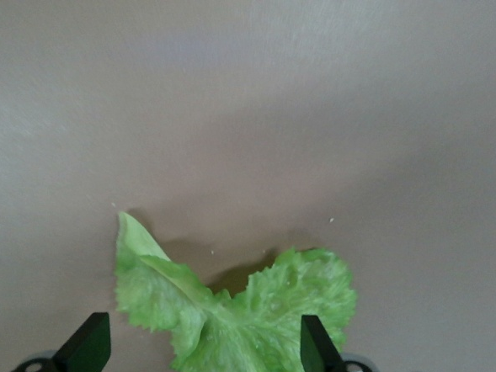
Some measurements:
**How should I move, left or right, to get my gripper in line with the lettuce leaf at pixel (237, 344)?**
Right.

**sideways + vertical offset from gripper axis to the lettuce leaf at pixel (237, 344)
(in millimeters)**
Right by 16 millimeters, then down by 30 millimeters.

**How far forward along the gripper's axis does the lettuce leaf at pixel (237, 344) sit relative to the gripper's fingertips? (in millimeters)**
30 millimeters.

